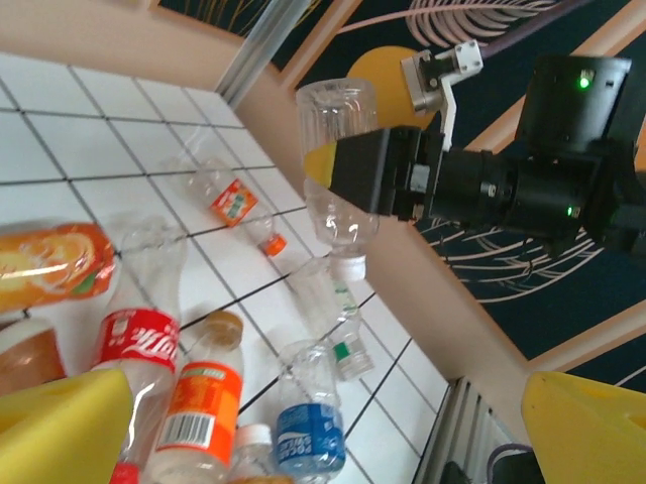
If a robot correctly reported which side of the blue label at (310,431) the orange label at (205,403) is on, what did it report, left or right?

left

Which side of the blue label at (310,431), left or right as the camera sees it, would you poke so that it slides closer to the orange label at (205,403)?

right

